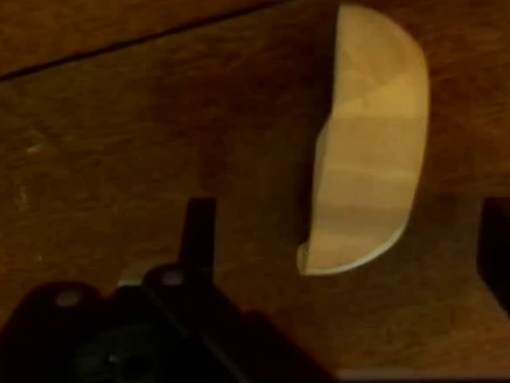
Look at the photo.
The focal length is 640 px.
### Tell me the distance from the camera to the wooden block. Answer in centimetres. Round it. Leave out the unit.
14

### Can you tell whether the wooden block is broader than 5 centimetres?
No

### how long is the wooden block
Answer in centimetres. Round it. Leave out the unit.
6

